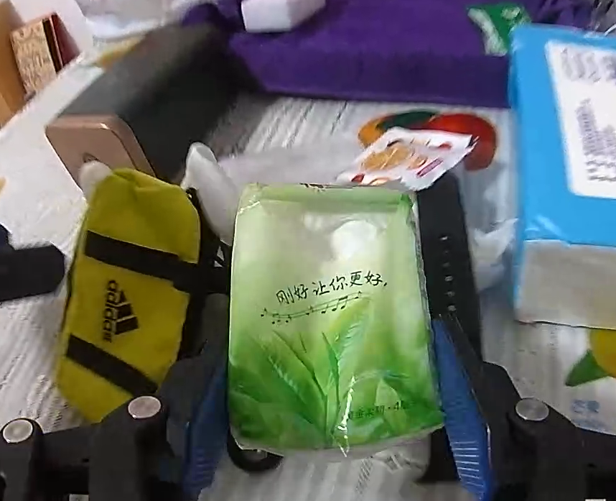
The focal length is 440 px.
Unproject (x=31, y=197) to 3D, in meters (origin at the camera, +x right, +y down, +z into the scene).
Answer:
(-0.224, -0.037, 0.307)

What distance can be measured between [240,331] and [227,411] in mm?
19

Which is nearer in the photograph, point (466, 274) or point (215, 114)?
point (466, 274)

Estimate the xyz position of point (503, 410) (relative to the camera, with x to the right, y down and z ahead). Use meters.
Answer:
(0.037, 0.031, 0.075)

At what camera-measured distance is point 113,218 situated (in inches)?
6.69

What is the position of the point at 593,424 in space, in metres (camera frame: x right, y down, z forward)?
(0.104, 0.068, 0.131)

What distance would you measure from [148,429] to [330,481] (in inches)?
3.74

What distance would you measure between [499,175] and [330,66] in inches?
5.19

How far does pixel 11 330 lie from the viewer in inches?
8.72

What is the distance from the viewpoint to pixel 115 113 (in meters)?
0.225

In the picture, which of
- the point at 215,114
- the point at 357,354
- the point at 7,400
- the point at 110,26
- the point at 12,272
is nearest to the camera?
the point at 357,354

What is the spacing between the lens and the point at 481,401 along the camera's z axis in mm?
79

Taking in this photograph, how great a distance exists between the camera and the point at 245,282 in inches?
4.30

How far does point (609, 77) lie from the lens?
0.162m

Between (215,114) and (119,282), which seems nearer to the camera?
(119,282)

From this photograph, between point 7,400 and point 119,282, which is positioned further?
point 7,400

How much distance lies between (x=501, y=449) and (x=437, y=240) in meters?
0.118

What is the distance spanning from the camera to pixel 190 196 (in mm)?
167

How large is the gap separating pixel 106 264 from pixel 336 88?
0.621 ft

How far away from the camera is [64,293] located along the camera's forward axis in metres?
0.229

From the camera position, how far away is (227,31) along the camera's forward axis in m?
0.377

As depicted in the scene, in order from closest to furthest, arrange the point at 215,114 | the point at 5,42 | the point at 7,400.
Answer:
the point at 7,400
the point at 215,114
the point at 5,42

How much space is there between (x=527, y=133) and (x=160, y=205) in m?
0.147
